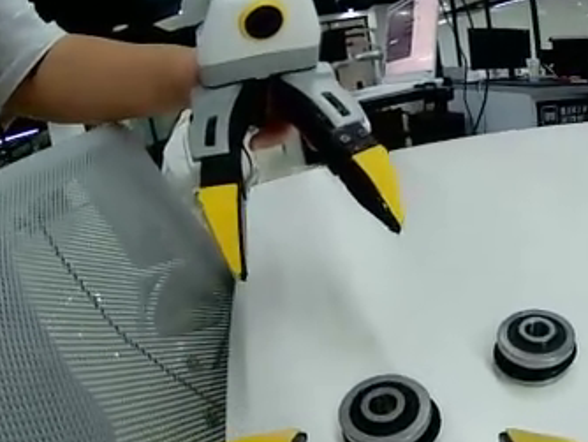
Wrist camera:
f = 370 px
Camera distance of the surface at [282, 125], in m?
approx. 0.256 meters
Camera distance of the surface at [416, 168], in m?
approx. 0.535 meters
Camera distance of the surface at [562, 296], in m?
approx. 0.190 meters
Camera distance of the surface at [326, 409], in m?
approx. 0.174 meters
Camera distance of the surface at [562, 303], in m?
approx. 0.184 meters
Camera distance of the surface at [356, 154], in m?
approx. 0.196 meters
